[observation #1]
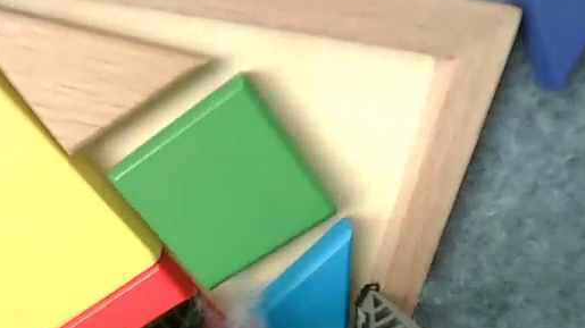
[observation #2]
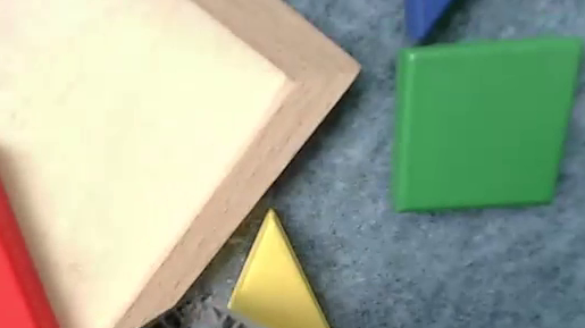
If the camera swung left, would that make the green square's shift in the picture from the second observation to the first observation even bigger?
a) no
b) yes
a) no
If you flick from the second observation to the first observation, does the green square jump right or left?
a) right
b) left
b) left
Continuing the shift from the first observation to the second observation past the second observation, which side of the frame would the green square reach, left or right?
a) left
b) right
b) right
